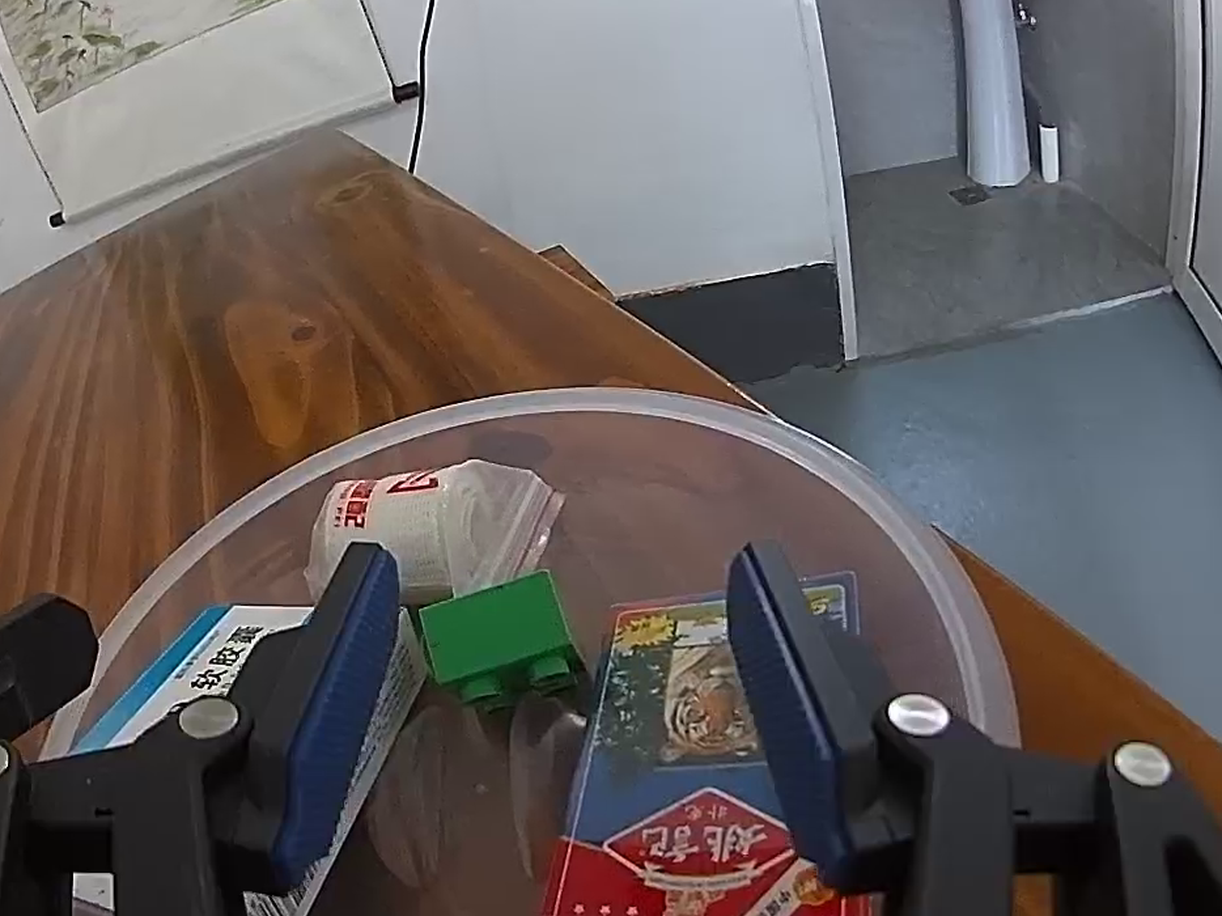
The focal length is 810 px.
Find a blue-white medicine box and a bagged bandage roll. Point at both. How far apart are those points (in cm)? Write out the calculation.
Blue-white medicine box: at (208, 661), depth ≈ 18.0 cm
Bagged bandage roll: at (418, 517), depth ≈ 20.2 cm
Gap across the image ≈ 6.3 cm
Depth gap = 20.2 − 18.0 = 2.2 cm
Distance = √(gap across the image² + depth gap²) = √(6.3² + 2.2²) = 6.7 cm
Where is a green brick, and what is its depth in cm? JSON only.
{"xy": [503, 635], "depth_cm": 16.9}
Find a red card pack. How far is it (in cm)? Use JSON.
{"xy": [700, 798], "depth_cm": 13.3}
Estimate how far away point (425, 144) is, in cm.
127.1
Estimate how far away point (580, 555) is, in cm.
22.6
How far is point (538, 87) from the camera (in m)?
1.216
